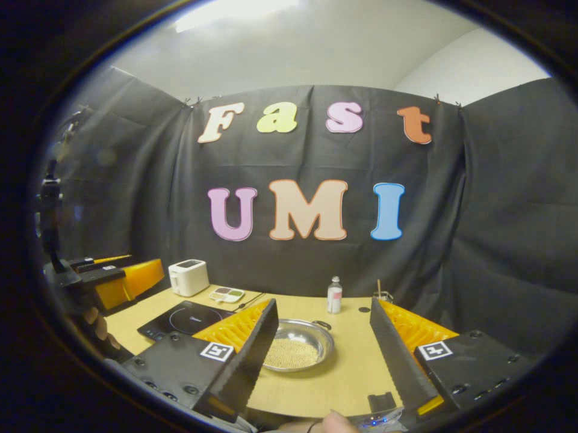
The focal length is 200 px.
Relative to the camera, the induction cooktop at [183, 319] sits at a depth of 55.4 cm.
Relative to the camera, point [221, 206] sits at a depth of 100.3 cm.
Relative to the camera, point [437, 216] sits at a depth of 74.0 cm.
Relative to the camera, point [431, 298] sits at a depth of 75.0 cm.
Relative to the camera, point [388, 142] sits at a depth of 80.5 cm.
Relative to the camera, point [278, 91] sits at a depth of 93.7 cm.
